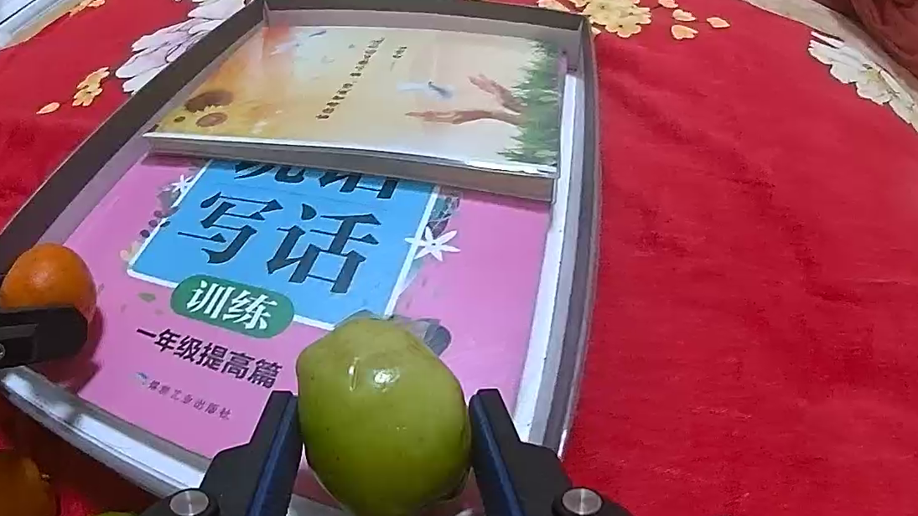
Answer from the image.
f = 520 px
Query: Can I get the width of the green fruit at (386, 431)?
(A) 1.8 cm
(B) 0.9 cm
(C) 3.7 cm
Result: C
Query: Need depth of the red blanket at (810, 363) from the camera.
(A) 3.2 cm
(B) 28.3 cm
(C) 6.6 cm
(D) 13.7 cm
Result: D
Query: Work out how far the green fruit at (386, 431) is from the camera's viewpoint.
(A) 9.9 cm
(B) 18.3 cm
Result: A
